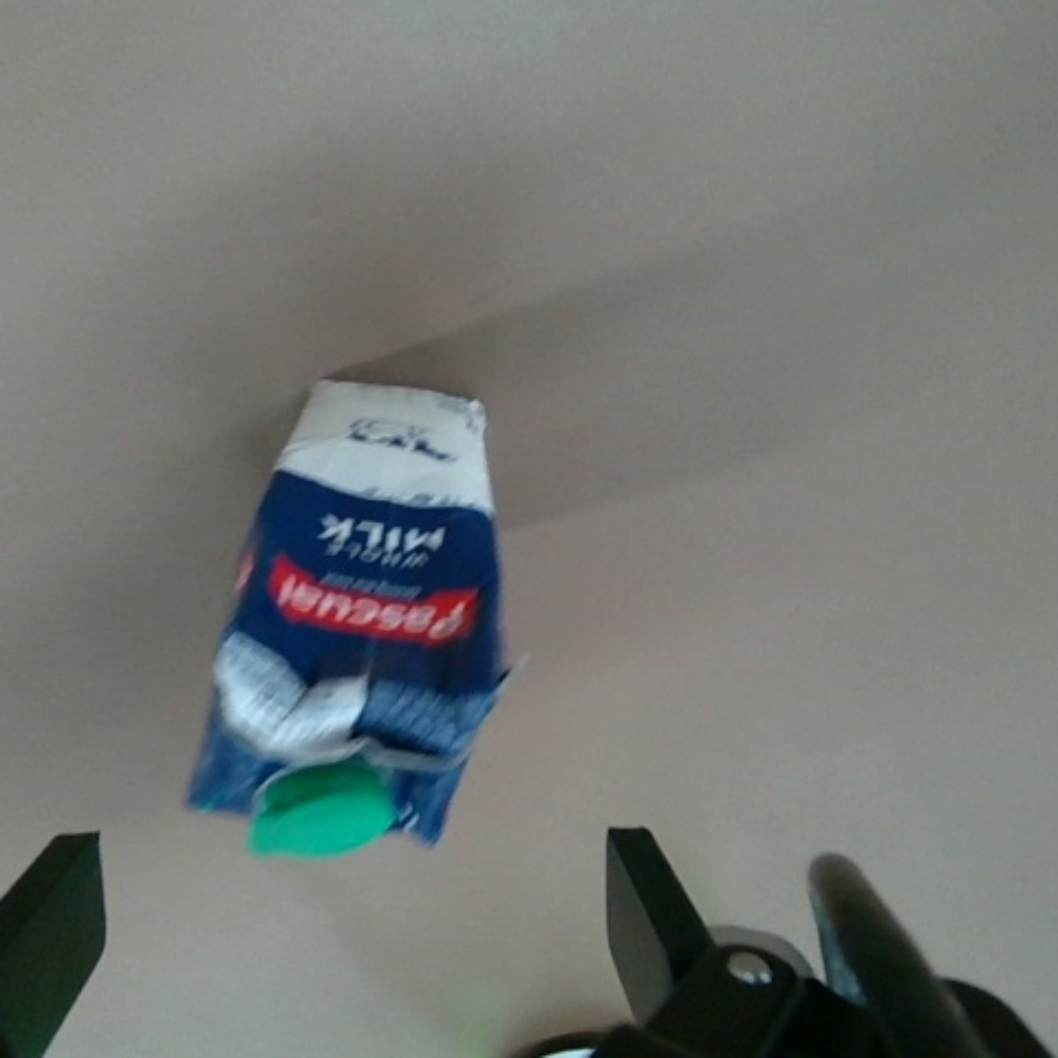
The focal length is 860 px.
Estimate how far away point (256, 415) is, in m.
0.373
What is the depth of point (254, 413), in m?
0.372
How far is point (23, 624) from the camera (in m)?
0.428
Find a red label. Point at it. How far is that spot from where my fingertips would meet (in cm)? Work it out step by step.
Where the fingertips would meet: pixel (354, 843), depth: about 16.4 cm
Red label: pixel (437, 618), depth: about 22.1 cm
Forward = object depth - fingertip depth = 22.1 - 16.4 = 5.7 cm
Right of the fingertips: about 1.8 cm
Down from the fingertips: about -3.8 cm
Distance = sqrt(forward^2 + right^2 + down^2) = sqrt(5.7^2 + 1.8^2 + (-3.8)^2) = 7.1 cm
